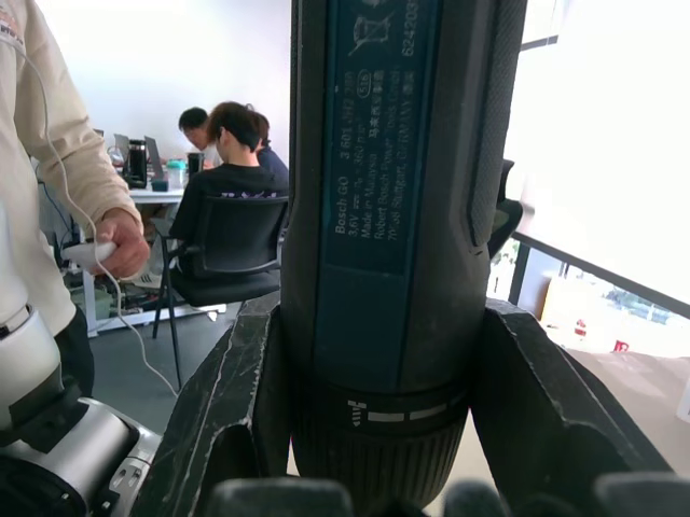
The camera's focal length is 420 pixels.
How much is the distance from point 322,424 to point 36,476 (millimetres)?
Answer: around 262 mm
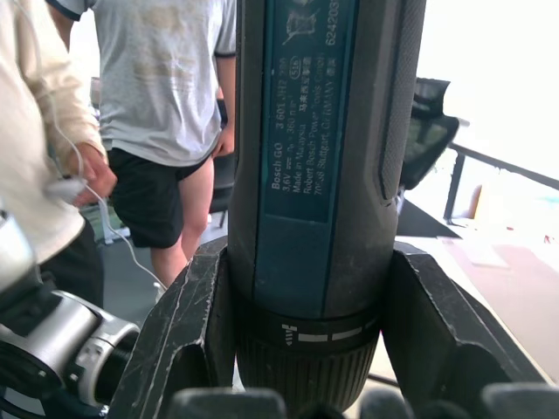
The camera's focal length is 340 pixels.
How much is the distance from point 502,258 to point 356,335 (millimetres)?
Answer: around 643 mm
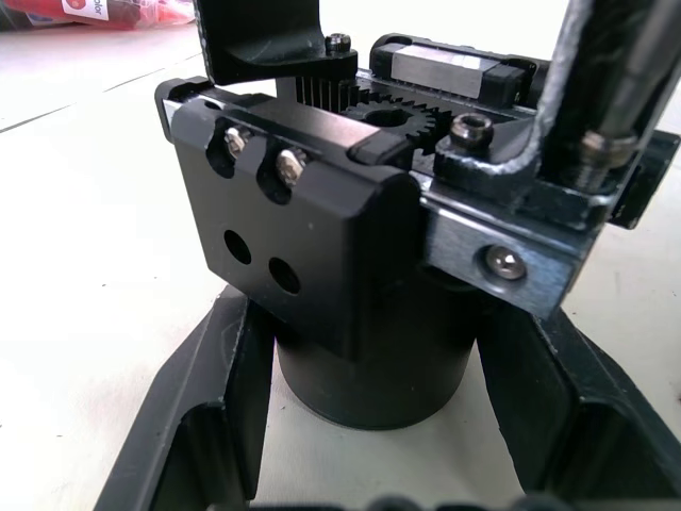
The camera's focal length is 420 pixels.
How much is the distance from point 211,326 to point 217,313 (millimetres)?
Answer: around 3 mm
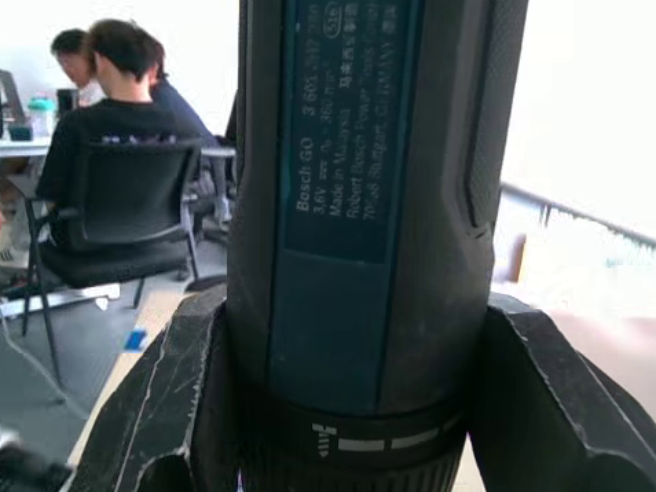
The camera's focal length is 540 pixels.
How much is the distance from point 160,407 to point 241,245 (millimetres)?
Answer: around 23 mm
